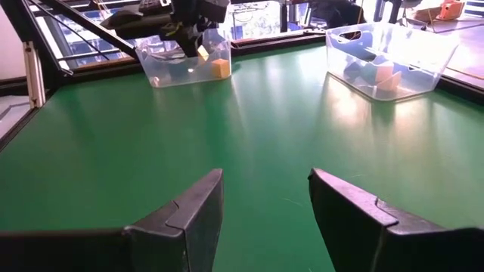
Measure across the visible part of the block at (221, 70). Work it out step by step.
Physical size ≈ 4.1 cm
Edge pixels: (221, 59), (221, 78)
Apparent size = 78 - 59 = 19 px
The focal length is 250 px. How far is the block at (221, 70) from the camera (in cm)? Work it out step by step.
Depth = focal length · physical size / apparent size = 250 · 4.1 / 19 = 53.9 cm
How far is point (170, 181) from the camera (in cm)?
29.8
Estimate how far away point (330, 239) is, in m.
0.09
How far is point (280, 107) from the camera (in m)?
0.43
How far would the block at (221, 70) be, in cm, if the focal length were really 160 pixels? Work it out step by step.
Depth = focal length · physical size / apparent size = 160 · 4.1 / 19 = 34.5 cm
